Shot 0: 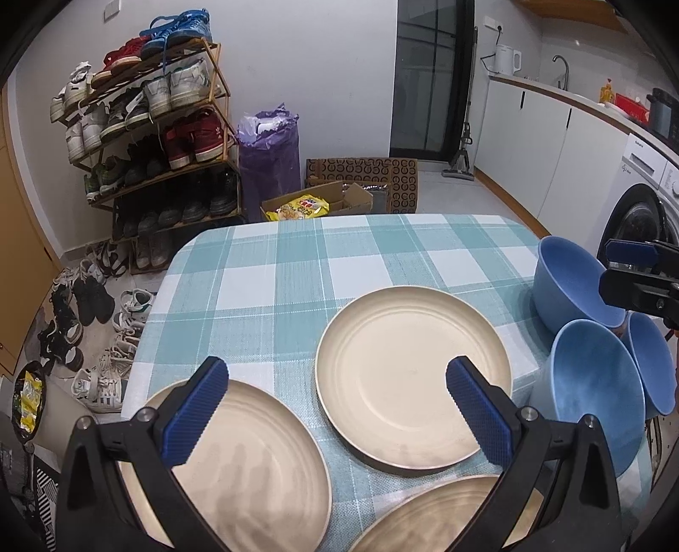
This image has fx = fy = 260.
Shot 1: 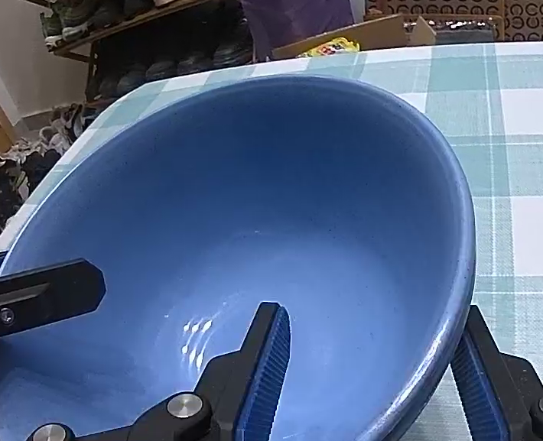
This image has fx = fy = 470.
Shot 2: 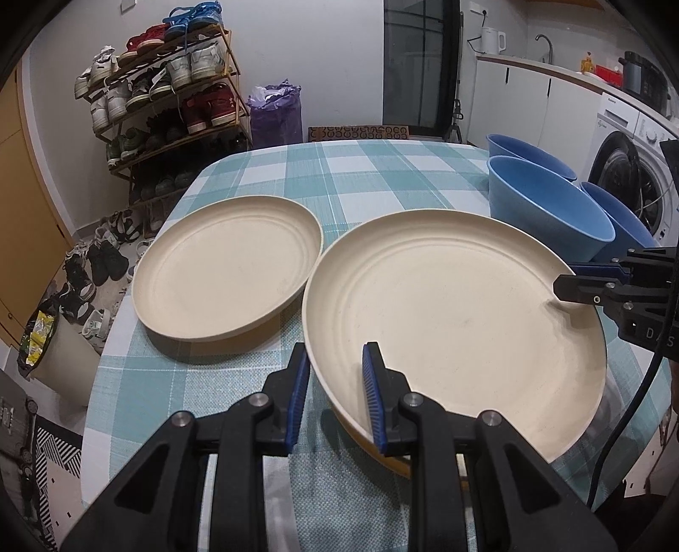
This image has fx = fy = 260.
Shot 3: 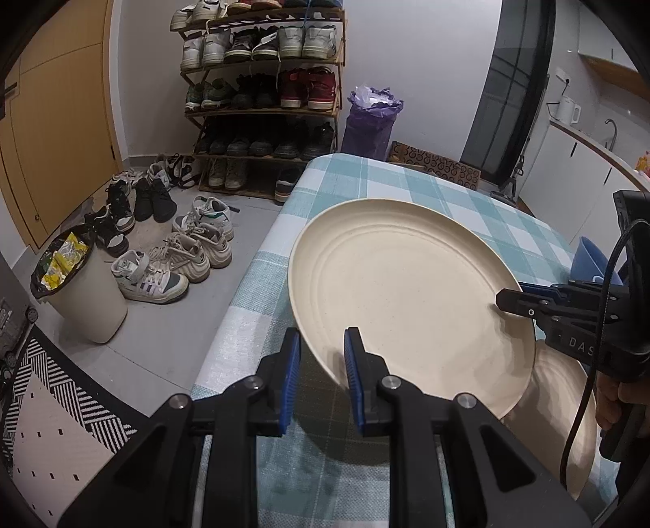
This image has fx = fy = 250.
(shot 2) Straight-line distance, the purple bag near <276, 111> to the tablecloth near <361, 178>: 59.2 cm.
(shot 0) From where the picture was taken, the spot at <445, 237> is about 40.6 cm away.
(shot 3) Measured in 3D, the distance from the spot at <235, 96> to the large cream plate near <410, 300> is 100.3 cm.
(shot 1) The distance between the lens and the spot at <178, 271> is 21.1 cm.
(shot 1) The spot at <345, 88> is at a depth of 16.6 cm.
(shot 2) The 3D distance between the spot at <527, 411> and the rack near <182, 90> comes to 114.7 cm.
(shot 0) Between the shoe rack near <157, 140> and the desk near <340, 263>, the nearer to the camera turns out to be the desk.
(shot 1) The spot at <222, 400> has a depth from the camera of 8.5 cm.
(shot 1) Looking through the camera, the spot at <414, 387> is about 8.5 cm away.
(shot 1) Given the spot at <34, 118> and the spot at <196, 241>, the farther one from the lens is the spot at <34, 118>.
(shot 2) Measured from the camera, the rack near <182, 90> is 62.6 cm away.
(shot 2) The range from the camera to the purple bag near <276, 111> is 71.9 cm.
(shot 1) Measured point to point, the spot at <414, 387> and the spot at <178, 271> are 14.4 cm apart.
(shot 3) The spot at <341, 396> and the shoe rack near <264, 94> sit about 101.1 cm from each other.
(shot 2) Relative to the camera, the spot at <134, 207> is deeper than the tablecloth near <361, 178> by 56.2 cm.
